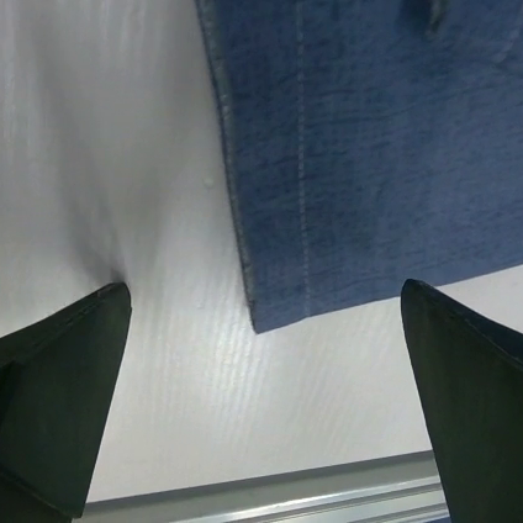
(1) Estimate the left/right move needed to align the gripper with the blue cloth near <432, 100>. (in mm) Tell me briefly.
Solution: For the blue cloth near <432, 100>: 46 millimetres to the right.
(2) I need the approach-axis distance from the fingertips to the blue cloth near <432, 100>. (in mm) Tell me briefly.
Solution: It's 30 millimetres.
